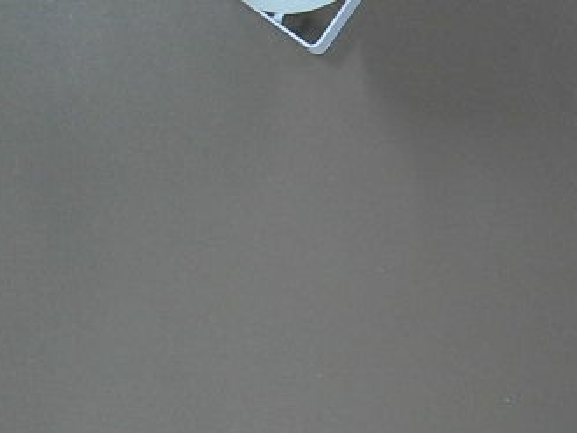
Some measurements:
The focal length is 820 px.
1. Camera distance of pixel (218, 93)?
0.428 m
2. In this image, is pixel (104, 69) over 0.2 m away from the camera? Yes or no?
yes
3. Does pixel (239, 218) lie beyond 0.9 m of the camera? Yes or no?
no
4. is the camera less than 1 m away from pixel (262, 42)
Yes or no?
yes
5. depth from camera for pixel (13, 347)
0.452 m
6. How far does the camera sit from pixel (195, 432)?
0.423 m
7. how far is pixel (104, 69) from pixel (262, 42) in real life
0.087 m
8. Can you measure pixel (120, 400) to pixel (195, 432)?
0.045 m
